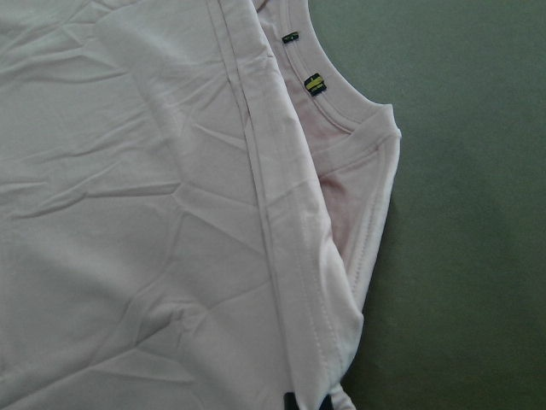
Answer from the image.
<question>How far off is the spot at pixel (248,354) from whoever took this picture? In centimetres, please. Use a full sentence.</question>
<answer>From where the picture was taken, the spot at pixel (248,354) is about 22.0 centimetres away.</answer>
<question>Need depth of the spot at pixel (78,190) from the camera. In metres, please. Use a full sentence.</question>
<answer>From the lens, the spot at pixel (78,190) is about 0.286 metres away.</answer>
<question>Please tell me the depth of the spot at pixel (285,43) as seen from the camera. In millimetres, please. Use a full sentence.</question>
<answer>From the viewpoint of this photo, the spot at pixel (285,43) is 292 millimetres away.</answer>
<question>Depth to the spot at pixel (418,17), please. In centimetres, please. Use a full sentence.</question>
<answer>The spot at pixel (418,17) has a depth from the camera of 27.8 centimetres.</answer>
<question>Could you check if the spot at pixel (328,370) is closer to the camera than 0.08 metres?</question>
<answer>no</answer>
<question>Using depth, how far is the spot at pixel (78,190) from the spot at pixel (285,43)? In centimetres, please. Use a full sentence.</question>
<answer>Measured in 3D, the distance from the spot at pixel (78,190) to the spot at pixel (285,43) is 18.5 centimetres.</answer>
